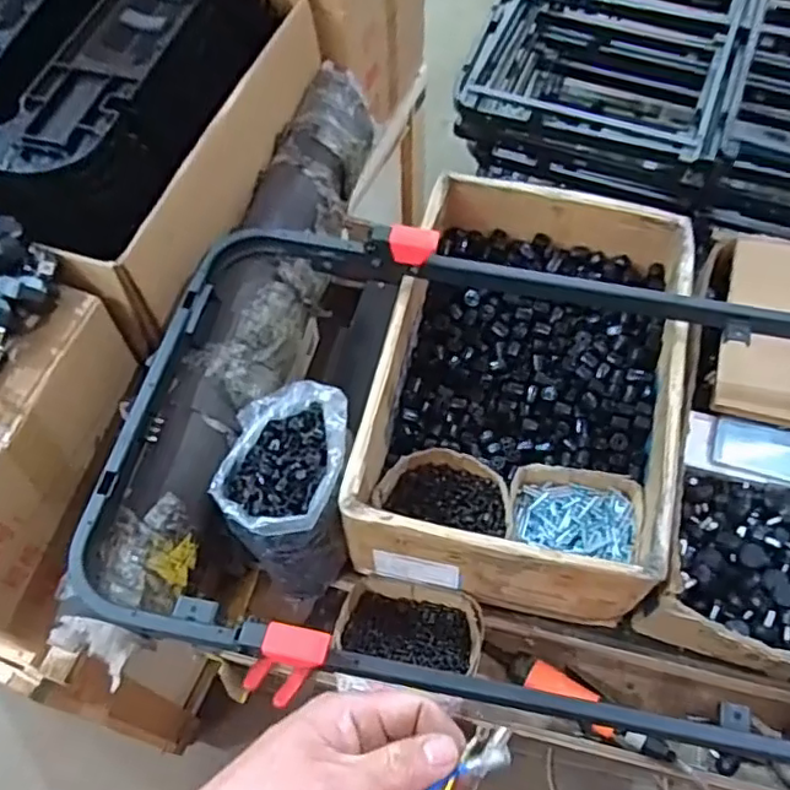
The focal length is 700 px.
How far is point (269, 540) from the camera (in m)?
0.781
